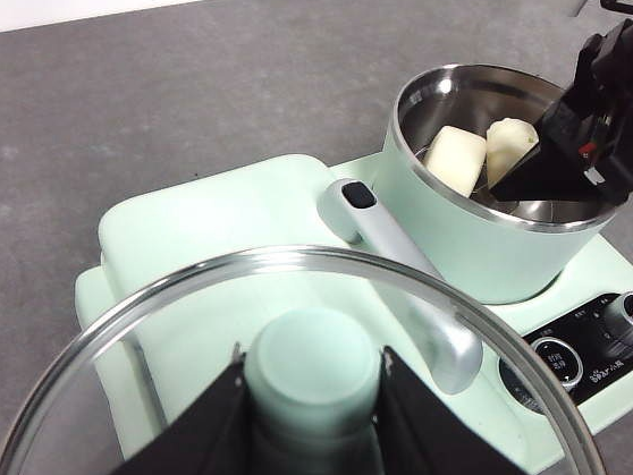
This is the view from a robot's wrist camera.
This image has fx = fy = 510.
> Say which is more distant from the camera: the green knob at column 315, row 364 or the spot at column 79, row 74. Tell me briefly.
The spot at column 79, row 74, I'd say.
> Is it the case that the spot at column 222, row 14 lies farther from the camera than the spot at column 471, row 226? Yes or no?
Yes
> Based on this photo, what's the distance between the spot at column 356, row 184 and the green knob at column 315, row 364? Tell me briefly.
Around 222mm, point to point.
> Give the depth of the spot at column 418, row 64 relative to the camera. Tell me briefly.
Roughly 632mm from the viewpoint.
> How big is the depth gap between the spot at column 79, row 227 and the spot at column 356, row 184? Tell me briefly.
108mm.
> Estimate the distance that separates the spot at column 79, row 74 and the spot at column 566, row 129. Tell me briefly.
Estimated: 472mm.
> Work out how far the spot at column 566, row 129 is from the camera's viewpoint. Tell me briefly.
The spot at column 566, row 129 sits about 314mm away.
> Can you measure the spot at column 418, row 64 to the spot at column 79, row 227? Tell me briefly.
Around 431mm, point to point.
